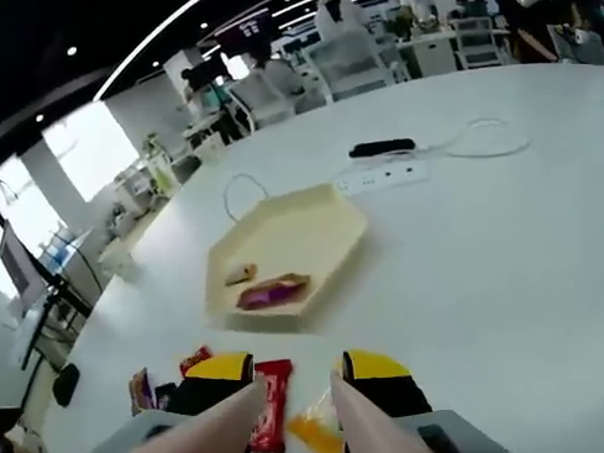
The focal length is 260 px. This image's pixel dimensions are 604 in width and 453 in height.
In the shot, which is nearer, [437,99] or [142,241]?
[437,99]

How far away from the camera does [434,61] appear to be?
1882mm

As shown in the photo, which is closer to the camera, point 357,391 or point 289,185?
point 357,391

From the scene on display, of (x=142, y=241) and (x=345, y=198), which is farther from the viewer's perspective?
(x=142, y=241)

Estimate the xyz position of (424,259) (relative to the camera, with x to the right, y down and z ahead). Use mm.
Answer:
(116, 31, 228)

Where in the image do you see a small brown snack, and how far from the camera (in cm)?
[242, 274], 30.9 cm

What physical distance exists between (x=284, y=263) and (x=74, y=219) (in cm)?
487.1

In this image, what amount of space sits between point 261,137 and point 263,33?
6.534 feet

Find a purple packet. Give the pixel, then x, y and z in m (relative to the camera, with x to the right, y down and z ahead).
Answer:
[269,291], at (-0.031, 0.064, 0.250)

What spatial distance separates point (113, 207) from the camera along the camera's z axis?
12.942 feet

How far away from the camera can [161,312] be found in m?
0.344

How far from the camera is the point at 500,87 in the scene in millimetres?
446

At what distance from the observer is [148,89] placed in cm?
459.1

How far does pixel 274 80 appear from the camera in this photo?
1700 mm

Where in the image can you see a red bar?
(269,405)

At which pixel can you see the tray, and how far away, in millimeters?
[313, 216], 347 millimeters

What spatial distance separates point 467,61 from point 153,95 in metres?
5.911

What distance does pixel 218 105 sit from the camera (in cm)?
346.1

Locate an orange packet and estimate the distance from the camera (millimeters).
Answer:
(315, 430), 142 millimeters

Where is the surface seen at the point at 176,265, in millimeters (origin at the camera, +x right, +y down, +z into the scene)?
(-229, 71, 433)

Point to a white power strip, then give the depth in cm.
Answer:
(381, 179), 35.7 cm

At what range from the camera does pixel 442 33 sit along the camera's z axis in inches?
74.23

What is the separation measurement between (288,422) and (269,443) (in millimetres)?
24
